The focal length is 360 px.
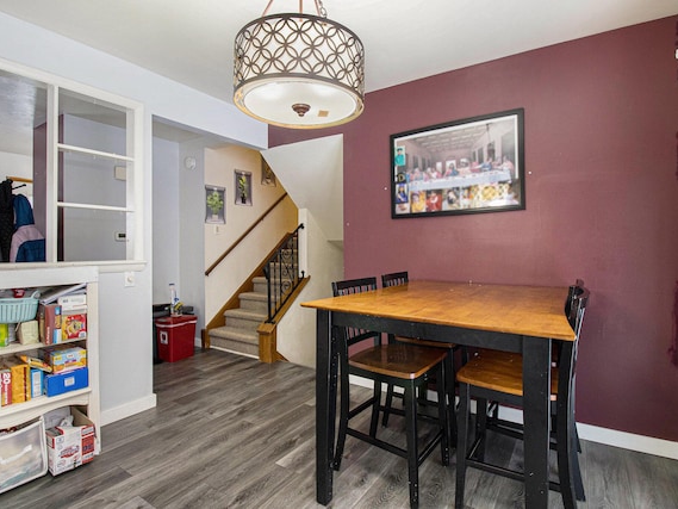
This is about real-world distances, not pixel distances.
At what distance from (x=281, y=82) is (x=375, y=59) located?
1531 millimetres

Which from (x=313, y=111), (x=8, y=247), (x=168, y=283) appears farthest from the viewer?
(x=168, y=283)

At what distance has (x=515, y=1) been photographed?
1892 millimetres

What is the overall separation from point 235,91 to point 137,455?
6.56 feet

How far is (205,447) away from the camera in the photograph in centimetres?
209

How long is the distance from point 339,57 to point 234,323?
3572 millimetres

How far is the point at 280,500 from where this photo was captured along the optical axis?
65.0 inches

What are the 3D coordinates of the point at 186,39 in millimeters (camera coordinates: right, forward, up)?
(-966, 2280, 1358)

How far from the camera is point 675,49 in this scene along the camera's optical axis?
2.01 metres

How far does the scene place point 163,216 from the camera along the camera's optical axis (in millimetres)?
4358

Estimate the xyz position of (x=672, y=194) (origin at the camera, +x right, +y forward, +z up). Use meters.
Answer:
(1.89, 2.02, 0.34)

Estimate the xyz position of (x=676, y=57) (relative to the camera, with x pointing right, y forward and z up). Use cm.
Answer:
(189, 200, 110)

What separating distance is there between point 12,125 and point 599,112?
12.9 ft

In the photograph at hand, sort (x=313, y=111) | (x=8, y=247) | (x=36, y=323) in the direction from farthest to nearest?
(x=8, y=247) → (x=36, y=323) → (x=313, y=111)

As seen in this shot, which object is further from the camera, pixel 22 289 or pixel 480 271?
pixel 480 271

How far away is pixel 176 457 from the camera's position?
2.00 metres

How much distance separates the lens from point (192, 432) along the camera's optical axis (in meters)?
2.27

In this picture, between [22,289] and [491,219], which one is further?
[491,219]

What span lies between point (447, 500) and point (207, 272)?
3.37 m

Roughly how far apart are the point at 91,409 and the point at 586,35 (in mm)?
3669

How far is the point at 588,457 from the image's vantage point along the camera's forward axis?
204cm

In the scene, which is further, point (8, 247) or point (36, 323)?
point (8, 247)

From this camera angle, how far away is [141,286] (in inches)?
104
